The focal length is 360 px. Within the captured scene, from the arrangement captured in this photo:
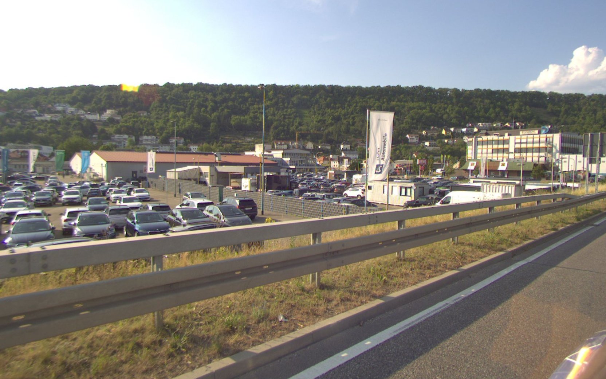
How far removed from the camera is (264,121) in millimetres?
29261

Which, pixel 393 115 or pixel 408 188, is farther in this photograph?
pixel 408 188

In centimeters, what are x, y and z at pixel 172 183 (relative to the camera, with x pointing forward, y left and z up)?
(5951, 2182, 105)

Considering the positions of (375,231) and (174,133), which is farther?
(174,133)

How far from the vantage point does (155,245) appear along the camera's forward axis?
17.7m

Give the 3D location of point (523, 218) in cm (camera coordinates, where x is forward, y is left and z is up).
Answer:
(1089, -644, -81)

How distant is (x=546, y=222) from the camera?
34.6 feet

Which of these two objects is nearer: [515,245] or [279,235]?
[515,245]

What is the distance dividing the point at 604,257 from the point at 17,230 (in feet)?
70.2

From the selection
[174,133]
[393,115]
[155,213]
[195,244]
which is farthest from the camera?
[174,133]

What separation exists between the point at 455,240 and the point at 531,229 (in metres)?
3.24

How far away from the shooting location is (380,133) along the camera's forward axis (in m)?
21.4

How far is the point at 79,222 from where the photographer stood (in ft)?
56.8

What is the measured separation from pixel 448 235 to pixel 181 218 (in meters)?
16.5

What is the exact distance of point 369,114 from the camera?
69.6 feet

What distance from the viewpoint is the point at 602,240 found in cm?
861

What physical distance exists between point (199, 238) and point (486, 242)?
10388 millimetres

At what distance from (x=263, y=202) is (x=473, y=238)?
3027cm

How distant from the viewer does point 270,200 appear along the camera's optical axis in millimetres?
35791

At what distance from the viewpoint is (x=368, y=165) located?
21376mm

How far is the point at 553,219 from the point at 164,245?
13393 mm

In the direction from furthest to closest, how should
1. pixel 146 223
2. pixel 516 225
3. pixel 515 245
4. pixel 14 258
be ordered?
pixel 146 223, pixel 14 258, pixel 516 225, pixel 515 245

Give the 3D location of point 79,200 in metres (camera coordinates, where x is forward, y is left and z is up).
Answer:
(43.11, 27.37, -1.32)
